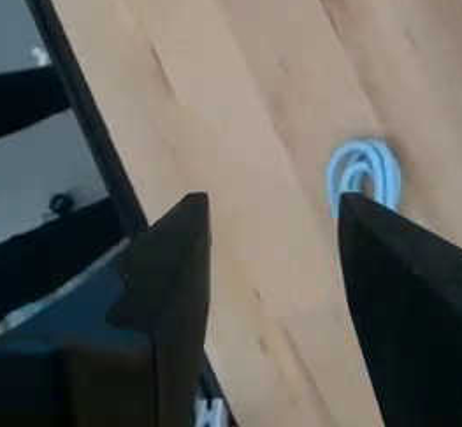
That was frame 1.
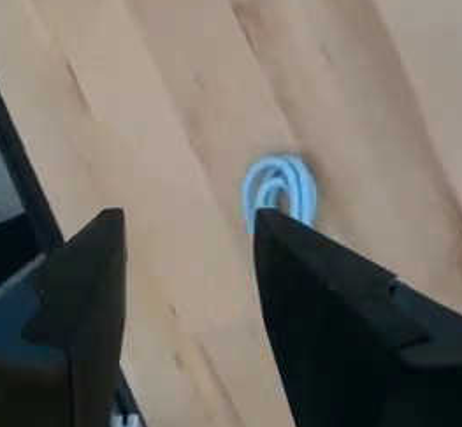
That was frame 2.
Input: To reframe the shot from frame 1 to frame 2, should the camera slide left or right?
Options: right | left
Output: right
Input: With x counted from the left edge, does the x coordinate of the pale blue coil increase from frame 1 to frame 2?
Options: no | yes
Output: no
